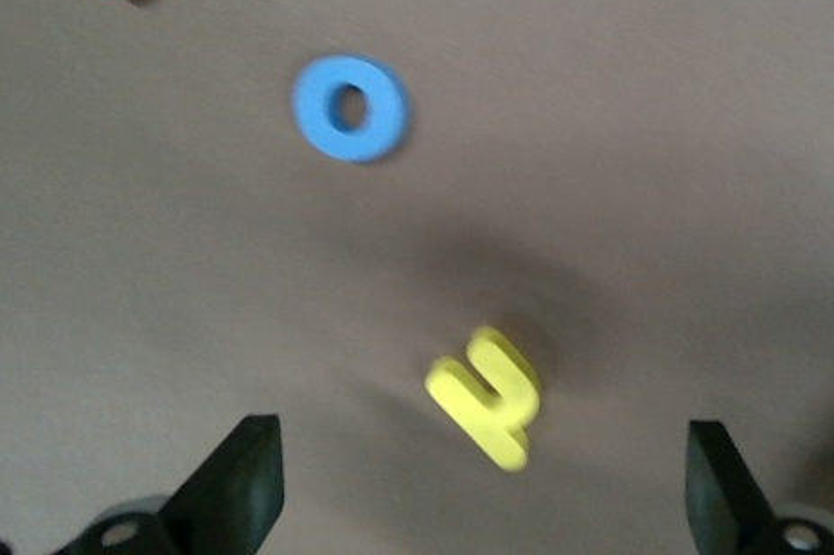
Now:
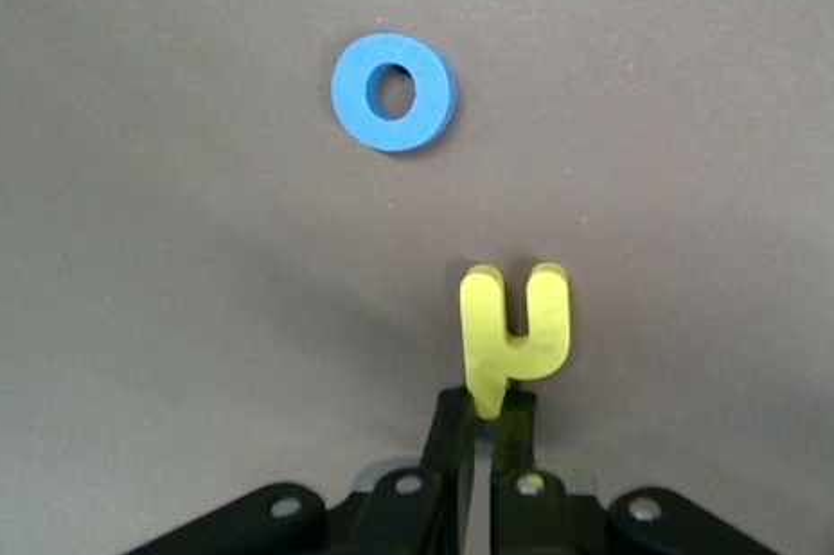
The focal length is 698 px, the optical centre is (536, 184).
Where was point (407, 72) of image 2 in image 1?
[360, 90]
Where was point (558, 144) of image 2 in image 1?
[505, 142]
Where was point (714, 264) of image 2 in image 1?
[655, 240]
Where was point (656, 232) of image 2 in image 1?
[600, 215]
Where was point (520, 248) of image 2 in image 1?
[479, 237]
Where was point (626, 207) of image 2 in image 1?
[571, 194]
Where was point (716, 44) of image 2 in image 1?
[641, 41]
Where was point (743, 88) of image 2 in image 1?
[668, 81]
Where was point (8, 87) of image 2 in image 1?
[12, 124]
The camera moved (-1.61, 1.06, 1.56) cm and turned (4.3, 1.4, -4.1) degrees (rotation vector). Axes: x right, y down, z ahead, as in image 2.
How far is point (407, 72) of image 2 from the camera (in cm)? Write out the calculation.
Same point in image 1: (360, 90)
Lens distortion: small
Without the rotation = (360, 90) rotated by (-4.3, -1.4, 4.1) degrees = (349, 130)
Disparity in x = 349 - 407 = -58 px
Pixels from centre = 349 - 536 = -187 px
Depth = (focal length * move right - pixels from centre * move ahead) / disparity = (698 * (-1.61) - (-187) * 1.56) / (-58) = (-1123.78 - (-291.72)) / (-58) = -832.06 / (-58) = 14.3 cm
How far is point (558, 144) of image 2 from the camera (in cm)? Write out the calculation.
Same point in image 1: (505, 142)
Lens distortion: small
Without the rotation = (505, 142) rotated by (-4.3, -1.4, 4.1) degrees = (489, 192)
Disparity in x = 489 - 558 = -69 px
Pixels from centre = 489 - 536 = -47 px
Depth = (focal length * move right - pixels from centre * move ahead) / disparity = (698 * (-1.61) - (-47) * 1.56) / (-69) = (-1123.78 - (-73.32)) / (-69) = -1050.46 / (-69) = 15.2 cm
